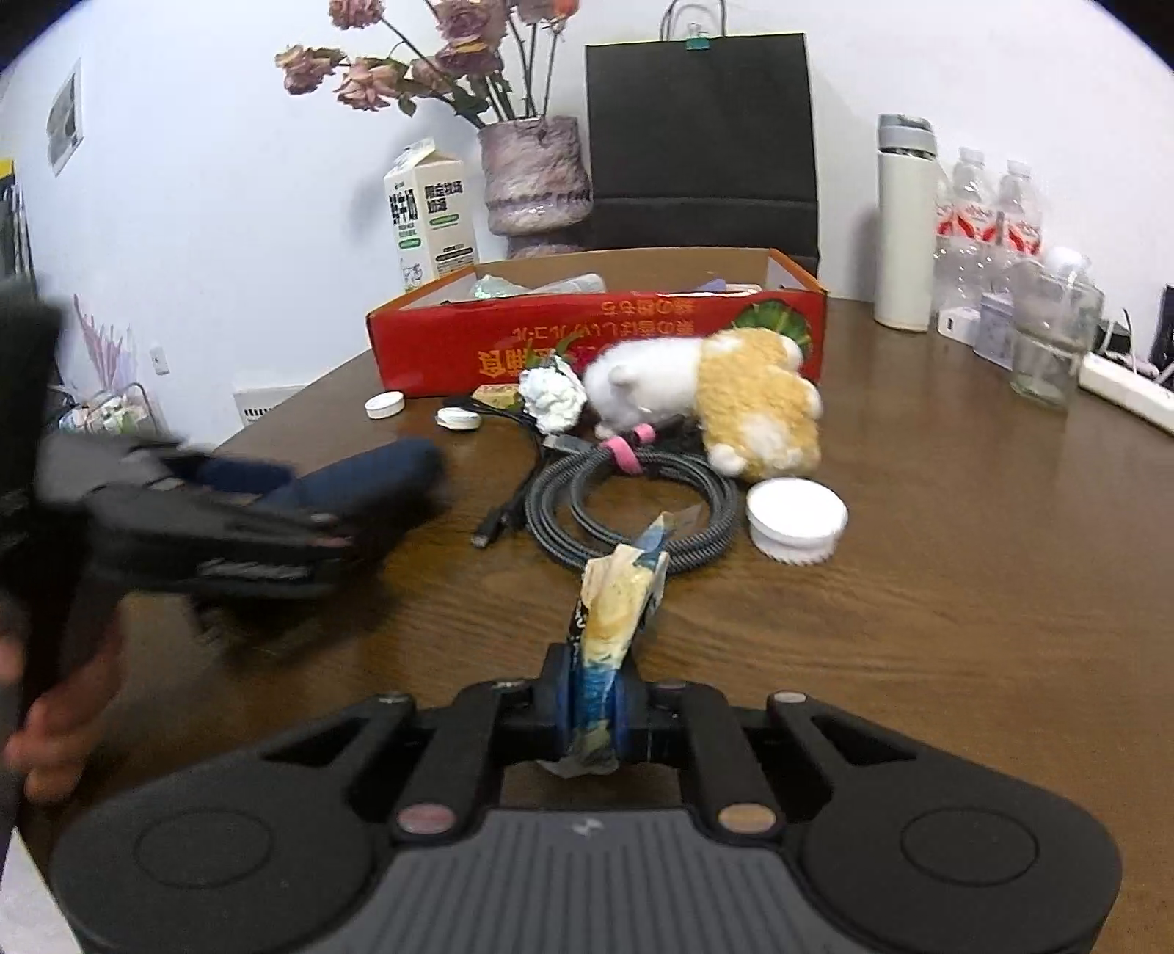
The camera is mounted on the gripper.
How much distance separates the camera from the white lid @ (797, 514)? Answer: 0.206 m from the camera.
Could a parallel gripper set to 0.02 m close around the crumpled white wad @ (555, 397)? Answer yes or no. Answer: no
The crumpled white wad @ (555, 397) and the pouch @ (367, 470): which one is nearer to the camera? Answer: The pouch is nearer the lens.
